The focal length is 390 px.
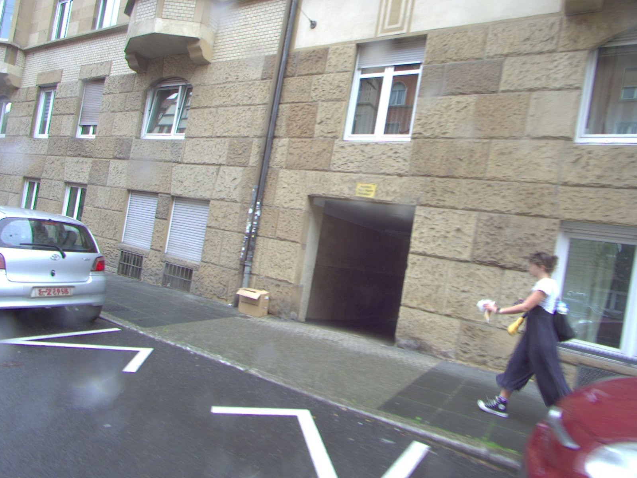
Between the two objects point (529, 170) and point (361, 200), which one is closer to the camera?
point (529, 170)

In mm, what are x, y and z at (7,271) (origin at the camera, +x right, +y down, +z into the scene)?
(-3687, 373, 4769)

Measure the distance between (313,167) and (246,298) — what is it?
2784 millimetres

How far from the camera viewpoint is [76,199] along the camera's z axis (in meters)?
12.9

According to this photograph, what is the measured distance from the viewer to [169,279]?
976 centimetres

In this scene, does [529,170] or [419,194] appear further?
[419,194]

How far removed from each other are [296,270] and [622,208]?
5.19 m

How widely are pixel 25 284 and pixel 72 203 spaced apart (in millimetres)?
9418

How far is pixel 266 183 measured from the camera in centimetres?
821

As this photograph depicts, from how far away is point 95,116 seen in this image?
40.8ft

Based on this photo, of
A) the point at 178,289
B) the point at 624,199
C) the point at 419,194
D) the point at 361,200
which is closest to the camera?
the point at 624,199

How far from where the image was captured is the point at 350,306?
36.4 feet

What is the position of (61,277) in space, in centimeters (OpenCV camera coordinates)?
(-335, 48, 522)

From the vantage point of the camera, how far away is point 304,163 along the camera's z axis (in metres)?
7.73

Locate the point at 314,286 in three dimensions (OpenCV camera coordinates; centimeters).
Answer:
(-8, 110, 938)

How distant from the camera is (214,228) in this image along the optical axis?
8.95 meters

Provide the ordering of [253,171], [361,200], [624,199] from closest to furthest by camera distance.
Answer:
[624,199] < [361,200] < [253,171]

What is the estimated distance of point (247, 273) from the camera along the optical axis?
808 cm

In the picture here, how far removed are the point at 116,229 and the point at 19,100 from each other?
27.5 feet

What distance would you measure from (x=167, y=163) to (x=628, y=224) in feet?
30.9

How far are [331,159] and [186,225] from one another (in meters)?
4.23

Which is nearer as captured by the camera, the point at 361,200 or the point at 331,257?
the point at 361,200

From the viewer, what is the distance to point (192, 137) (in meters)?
9.68
